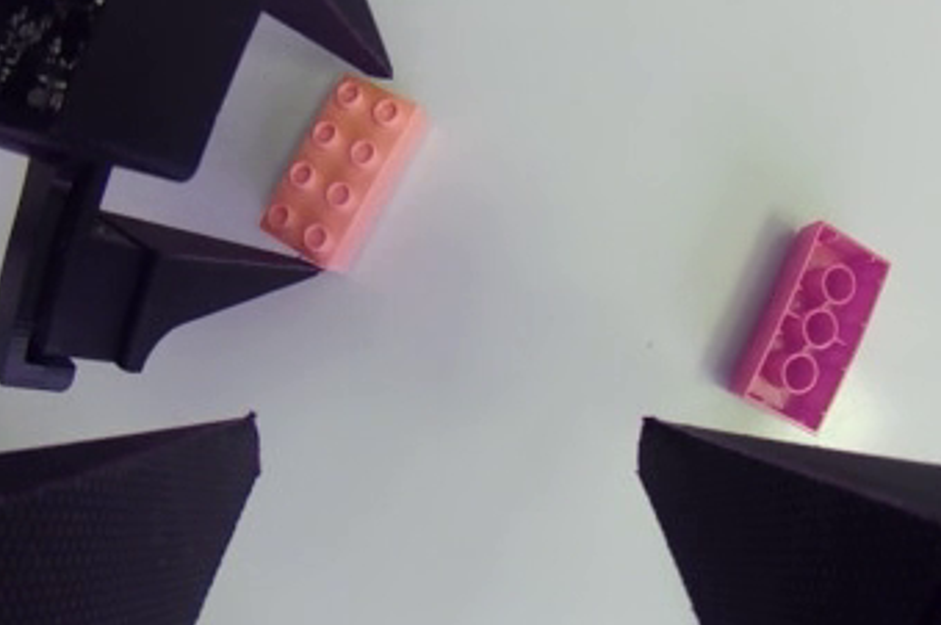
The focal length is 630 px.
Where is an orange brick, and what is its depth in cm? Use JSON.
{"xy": [361, 139], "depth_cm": 20.5}
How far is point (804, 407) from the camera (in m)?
0.180
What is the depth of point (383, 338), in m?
0.222
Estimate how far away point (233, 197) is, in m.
0.236
